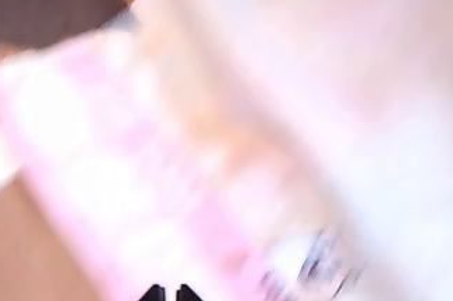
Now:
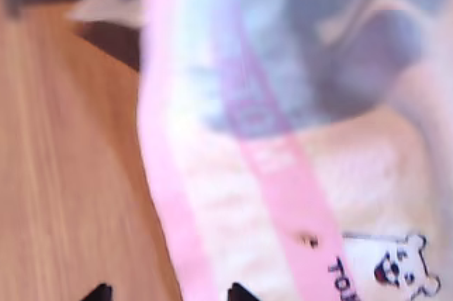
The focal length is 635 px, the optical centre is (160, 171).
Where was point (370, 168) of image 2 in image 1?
[268, 187]
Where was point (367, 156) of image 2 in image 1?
[262, 178]
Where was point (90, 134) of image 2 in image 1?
[16, 241]
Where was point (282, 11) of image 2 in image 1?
[157, 78]
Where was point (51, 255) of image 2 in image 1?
out of view
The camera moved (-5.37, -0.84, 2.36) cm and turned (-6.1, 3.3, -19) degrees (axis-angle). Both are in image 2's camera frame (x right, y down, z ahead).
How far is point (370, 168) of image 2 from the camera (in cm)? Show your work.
Match in image 1: (268, 187)
Lens distortion: small
Corrected for the turn = (268, 187) rotated by (6.1, -3.3, 19) degrees = (231, 149)
Parallax in x = 231 - 370 = -139 px
Pixels from centre = 231 - 160 = 71 px
Depth = (focal length * move right - pixels from centre * move ahead) / parallax = (635 * (-5.37) - 71 * 2.36) / (-139) = (-3409.95 - 167.56) / (-139) = -3577.51 / (-139) = 25.7 cm
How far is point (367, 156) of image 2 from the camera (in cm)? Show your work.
Match in image 1: (262, 178)
Lens distortion: small
Corrected for the turn = (262, 178) rotated by (6.1, -3.3, 19) degrees = (229, 138)
Parallax in x = 229 - 367 = -138 px
Pixels from centre = 229 - 160 = 69 px
Depth = (focal length * move right - pixels from centre * move ahead) / parallax = (635 * (-5.37) - 69 * 2.36) / (-138) = (-3409.95 - 162.84) / (-138) = -3572.79 / (-138) = 25.9 cm
